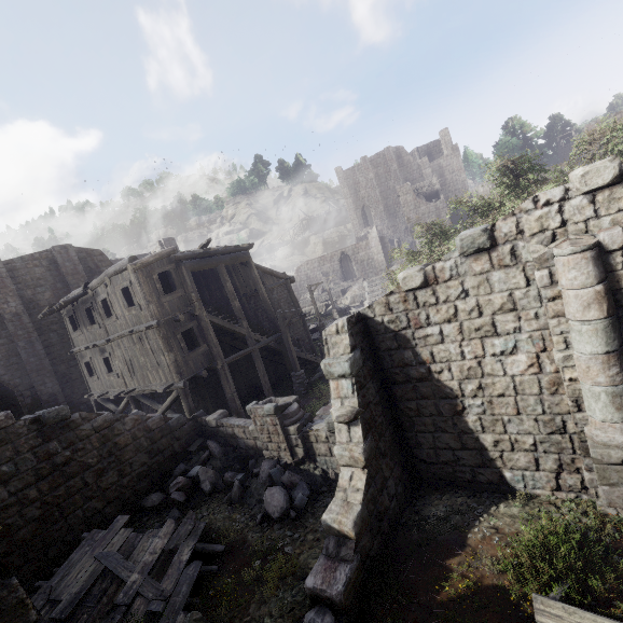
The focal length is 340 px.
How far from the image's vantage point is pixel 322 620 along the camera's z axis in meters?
5.93

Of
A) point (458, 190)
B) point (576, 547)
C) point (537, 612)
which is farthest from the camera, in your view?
point (458, 190)

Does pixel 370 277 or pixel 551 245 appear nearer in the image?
pixel 551 245

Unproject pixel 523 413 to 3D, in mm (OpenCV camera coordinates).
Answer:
(4725, 2277, 7639)

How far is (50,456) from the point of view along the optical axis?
1068 cm

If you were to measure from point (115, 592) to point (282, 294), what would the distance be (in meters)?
18.7

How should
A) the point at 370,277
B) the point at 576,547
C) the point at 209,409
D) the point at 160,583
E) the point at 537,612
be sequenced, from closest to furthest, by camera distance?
the point at 537,612
the point at 576,547
the point at 160,583
the point at 209,409
the point at 370,277

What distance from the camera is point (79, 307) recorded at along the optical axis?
18.8 meters

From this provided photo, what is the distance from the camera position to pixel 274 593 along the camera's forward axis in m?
7.51

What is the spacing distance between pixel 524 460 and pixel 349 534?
4.40 meters

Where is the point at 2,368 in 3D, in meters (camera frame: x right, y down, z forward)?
(-20.54, 3.79, 22.96)

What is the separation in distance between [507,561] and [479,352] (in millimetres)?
4017

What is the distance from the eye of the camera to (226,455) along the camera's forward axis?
13.7 metres

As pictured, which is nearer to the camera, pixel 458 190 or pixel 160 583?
pixel 160 583

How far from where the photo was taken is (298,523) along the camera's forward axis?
9724 mm

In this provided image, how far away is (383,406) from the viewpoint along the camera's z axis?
9.06 meters

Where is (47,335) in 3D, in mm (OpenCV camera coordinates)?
(-18879, 1759, 24758)

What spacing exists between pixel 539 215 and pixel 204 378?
16.5 meters

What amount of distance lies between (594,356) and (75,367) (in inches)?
1179

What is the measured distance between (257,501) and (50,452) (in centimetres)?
663

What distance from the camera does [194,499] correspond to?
1159cm

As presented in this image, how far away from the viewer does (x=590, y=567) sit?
6011 mm

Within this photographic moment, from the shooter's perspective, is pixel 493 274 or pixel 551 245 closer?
pixel 551 245
